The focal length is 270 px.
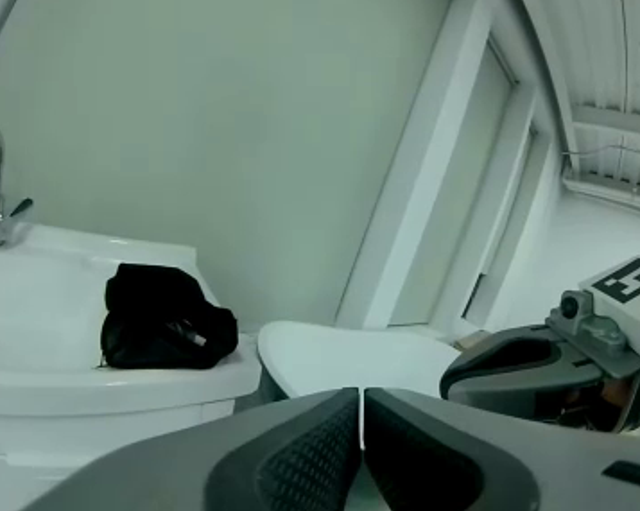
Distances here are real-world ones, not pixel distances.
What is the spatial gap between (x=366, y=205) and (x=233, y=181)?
621 mm

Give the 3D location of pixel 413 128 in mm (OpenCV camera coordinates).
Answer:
(433, -610, 1170)

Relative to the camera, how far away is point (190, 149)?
2.500 ft

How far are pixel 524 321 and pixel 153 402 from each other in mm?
3832

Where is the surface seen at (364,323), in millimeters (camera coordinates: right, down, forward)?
(211, 328, 1262)

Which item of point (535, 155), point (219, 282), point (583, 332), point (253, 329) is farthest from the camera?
point (535, 155)

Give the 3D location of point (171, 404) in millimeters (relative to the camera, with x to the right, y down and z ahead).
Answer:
(-195, 190, 307)

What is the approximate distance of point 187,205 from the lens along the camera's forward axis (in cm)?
81.3

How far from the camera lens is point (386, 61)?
3.359 ft

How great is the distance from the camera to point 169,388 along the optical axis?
11.76 inches

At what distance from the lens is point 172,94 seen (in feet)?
2.211

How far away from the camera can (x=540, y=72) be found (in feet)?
4.737

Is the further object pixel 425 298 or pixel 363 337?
pixel 425 298

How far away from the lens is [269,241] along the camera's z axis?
1.022m

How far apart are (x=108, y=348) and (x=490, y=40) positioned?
2291mm

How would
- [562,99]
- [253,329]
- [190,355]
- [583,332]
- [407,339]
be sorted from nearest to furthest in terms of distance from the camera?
[583,332] < [190,355] < [253,329] < [407,339] < [562,99]

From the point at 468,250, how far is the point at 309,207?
52.22 inches

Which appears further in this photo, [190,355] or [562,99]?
[562,99]

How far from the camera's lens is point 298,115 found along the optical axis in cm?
91.4

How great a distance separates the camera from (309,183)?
1.034m

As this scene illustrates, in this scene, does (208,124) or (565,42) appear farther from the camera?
(565,42)

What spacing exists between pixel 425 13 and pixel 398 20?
8.83 inches

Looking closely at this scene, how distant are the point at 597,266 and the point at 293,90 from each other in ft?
12.444
